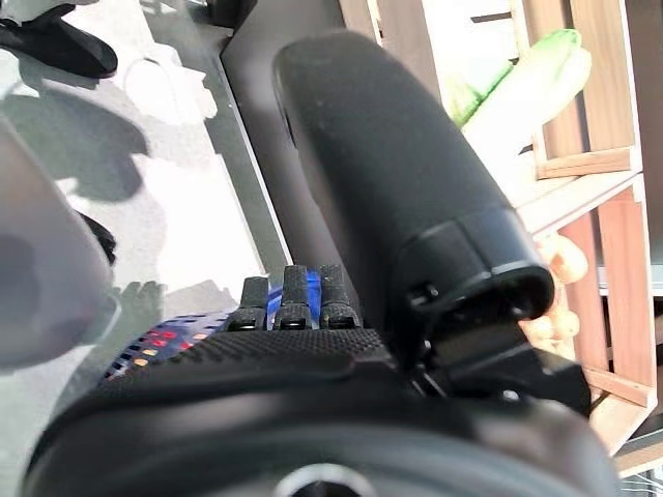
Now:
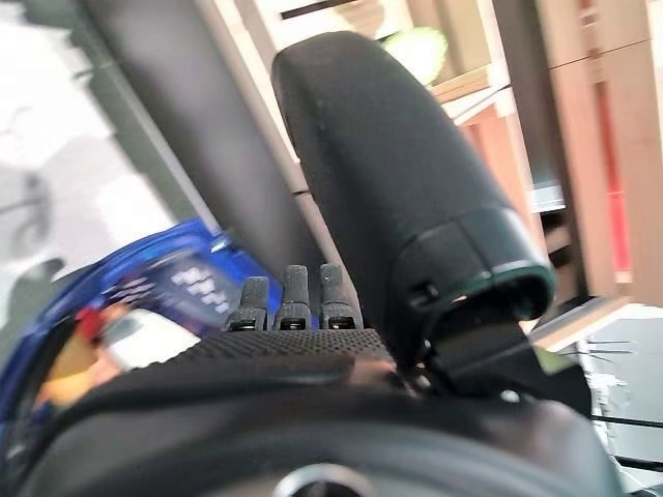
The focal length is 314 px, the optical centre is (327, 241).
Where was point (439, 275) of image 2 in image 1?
on the gripper
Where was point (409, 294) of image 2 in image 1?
on the gripper
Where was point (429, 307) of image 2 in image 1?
on the gripper
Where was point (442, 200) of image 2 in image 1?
on the gripper
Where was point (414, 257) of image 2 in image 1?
on the gripper
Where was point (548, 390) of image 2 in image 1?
on the gripper
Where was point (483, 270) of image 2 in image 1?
on the gripper
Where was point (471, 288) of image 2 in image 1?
on the gripper
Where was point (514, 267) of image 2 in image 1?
on the gripper
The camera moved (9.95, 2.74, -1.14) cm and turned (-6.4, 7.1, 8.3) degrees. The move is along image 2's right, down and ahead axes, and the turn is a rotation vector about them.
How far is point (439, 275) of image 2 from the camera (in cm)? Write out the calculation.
Same point in image 1: it moves with the camera, so can't triangulate
Depth ~ 5.4 cm
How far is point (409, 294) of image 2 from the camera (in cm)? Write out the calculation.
Same point in image 1: it moves with the camera, so can't triangulate
Depth ~ 5.7 cm
